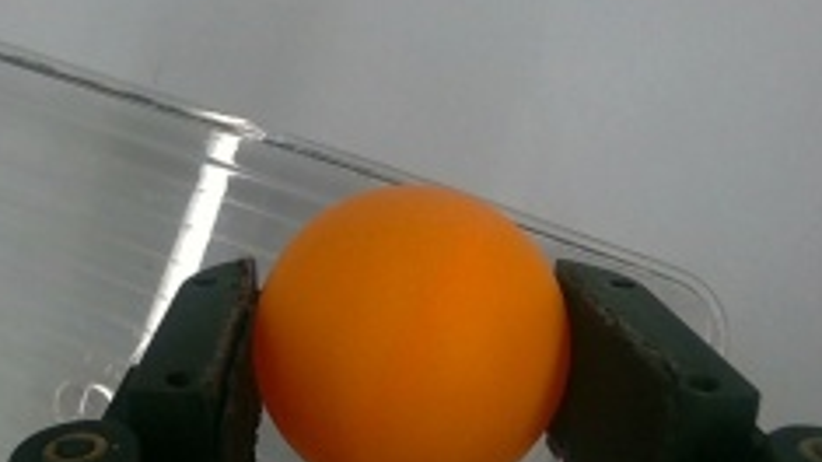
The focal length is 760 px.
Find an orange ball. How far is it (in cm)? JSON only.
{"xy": [407, 334], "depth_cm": 7.5}
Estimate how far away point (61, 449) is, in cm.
6.1
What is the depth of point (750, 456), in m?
0.062
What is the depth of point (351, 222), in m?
0.083
